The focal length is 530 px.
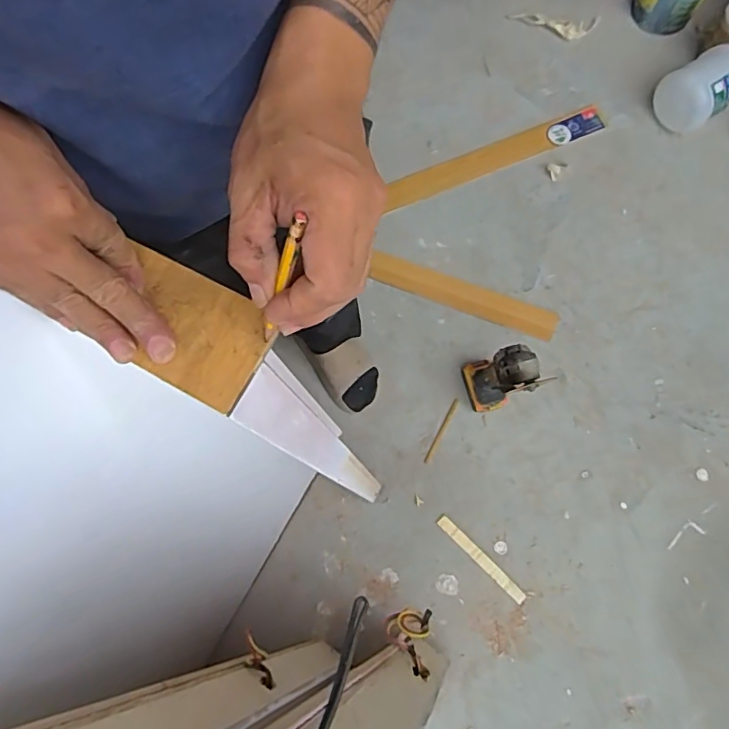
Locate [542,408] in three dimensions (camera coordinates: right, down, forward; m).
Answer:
(0.416, 0.103, 1.244)

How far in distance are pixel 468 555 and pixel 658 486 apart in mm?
458

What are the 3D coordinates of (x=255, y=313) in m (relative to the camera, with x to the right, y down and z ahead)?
(-0.070, -0.033, 0.342)

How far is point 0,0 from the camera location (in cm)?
20.2

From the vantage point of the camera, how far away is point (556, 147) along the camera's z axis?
1.422m

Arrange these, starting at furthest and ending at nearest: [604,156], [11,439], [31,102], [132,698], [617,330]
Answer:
[604,156]
[617,330]
[132,698]
[11,439]
[31,102]

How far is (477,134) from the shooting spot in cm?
145.6

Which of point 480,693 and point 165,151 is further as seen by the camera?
point 480,693

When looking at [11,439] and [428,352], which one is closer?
[11,439]

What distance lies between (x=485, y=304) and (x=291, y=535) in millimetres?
709

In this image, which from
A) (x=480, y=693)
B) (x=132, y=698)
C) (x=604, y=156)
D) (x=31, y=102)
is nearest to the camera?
(x=31, y=102)

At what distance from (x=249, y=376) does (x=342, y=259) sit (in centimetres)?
10.5

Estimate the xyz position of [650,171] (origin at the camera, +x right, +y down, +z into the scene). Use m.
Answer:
(0.757, -0.509, 1.406)

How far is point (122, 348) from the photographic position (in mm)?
333

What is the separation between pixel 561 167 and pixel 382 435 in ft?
2.827

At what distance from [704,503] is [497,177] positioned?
911mm

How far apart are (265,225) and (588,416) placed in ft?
3.718

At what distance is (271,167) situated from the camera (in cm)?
27.0

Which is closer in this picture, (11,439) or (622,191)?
(11,439)

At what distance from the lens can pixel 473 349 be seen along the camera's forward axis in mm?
1281

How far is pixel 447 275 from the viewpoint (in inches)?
51.65

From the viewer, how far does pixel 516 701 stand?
3.516ft

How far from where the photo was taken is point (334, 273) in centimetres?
26.5
